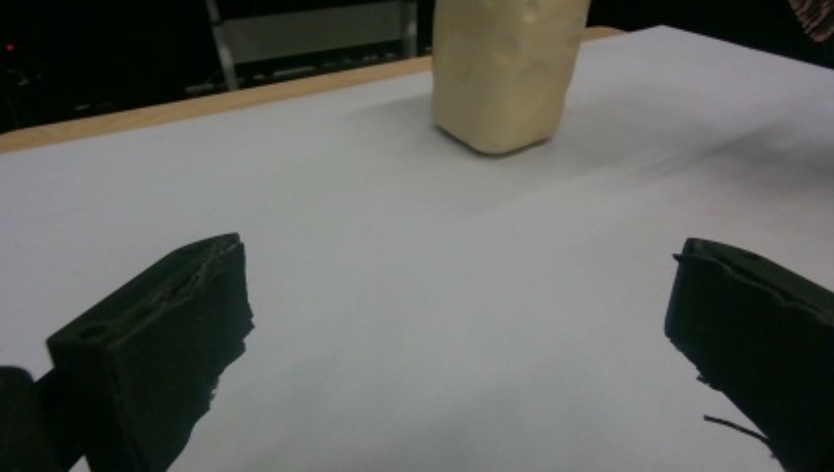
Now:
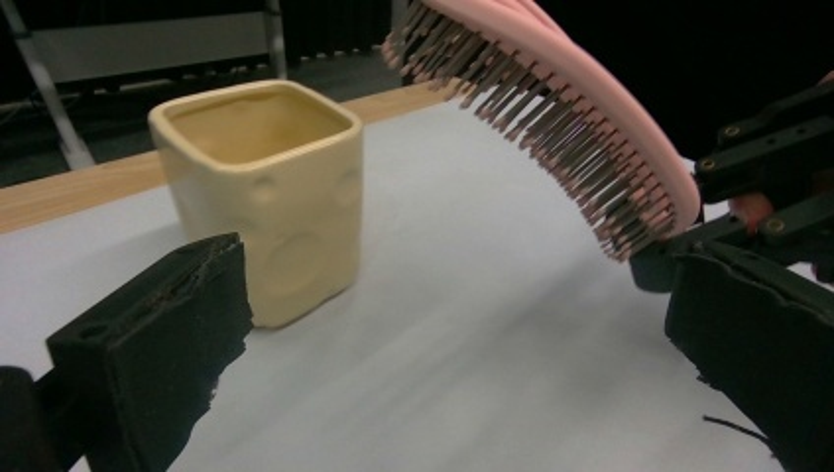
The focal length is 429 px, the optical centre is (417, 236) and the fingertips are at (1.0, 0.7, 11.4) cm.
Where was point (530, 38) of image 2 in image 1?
out of view
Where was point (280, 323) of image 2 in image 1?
[503, 150]
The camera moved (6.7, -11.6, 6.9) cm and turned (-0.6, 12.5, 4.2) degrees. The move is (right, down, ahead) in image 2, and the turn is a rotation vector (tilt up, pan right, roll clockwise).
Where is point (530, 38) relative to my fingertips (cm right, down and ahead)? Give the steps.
Same point in image 1: out of view, so can't triangulate
Depth by eye ≈ 10.5 cm
Right of the camera = (x - centre x) · depth / focal length = (530 - 417) · 10.5 / 429 = 2.8 cm
Down from the camera = (y - centre y) · depth / focal length = (38 - 236) · 10.5 / 429 = -4.8 cm
Offset = (right, down, depth) - fingertips = (2.8, -4.8, 10.5) - (1.0, 0.7, 11.4) = (1.8, -5.5, -0.9) cm
If I closed now, would that point be between the fingertips? no
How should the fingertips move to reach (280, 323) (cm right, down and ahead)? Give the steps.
Same point in image 1: (503, 150)
Lens distortion: small
Corrected for the turn = (503, 150) rotated by (0.6, -12.5, -4.2) degrees = (402, 144)
Parallax in y = 144 - 323 = -179 px
Pixels from centre = 144 - 236 = -92 px
Depth = (focal length · move down - pixels from centre · move ahead) / parallax = (429 · (-11.6) - (-92) · 6.9) / (-179) = (-4976.4 - (-634.8)) / (-179) = -4341.6 / (-179) = 24.3 cm
Right of the camera = (x - centre x) · depth / focal length = (280 - 417) · 24.3 / 429 = -7.8 cm
Down from the camera = (y - centre y) · depth / focal length = (323 - 236) · 24.3 / 429 = 4.9 cm
Offset = (right, down, depth) - fingertips = (-7.8, 4.9, 24.3) - (1.0, 0.7, 11.4) = (-8.8, 4.2, 12.9) cm
If I closed now, would that point be between the fingertips? no
